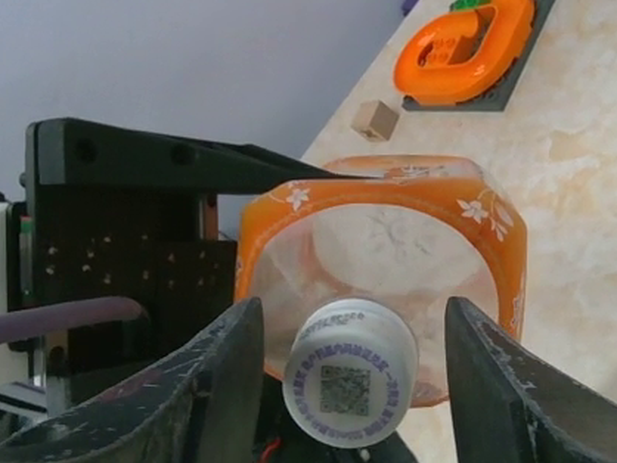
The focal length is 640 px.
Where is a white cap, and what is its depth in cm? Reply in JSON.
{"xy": [347, 384], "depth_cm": 14.7}
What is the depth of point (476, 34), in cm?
59.3
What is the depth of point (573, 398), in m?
0.087
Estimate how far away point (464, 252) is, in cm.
19.0
